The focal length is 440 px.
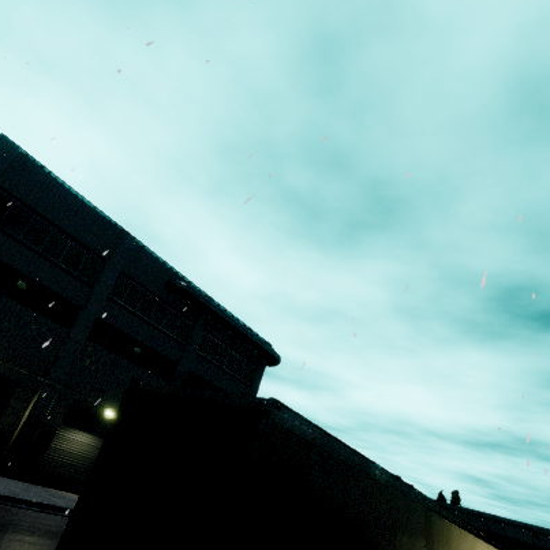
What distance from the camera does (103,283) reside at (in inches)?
1022

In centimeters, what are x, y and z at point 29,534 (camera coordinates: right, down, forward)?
(-764, 807, 1297)

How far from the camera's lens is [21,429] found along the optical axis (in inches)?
854

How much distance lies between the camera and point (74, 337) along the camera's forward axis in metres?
24.3

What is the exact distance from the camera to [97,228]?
26.2m

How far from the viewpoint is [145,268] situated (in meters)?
28.6

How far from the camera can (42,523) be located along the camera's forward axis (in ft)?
49.5

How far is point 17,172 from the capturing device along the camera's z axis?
22830mm

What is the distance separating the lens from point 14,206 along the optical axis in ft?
74.5

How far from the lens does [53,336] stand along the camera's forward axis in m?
23.6

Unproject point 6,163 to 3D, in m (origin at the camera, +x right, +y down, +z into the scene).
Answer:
(-13.62, -5.58, 22.25)

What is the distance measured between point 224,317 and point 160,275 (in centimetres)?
577

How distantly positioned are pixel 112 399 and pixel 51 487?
5.58 meters

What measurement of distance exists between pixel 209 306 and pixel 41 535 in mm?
19003

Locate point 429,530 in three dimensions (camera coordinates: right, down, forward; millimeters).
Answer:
(3047, 5078, 8410)

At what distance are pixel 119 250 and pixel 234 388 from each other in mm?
14433

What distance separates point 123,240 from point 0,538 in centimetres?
1841
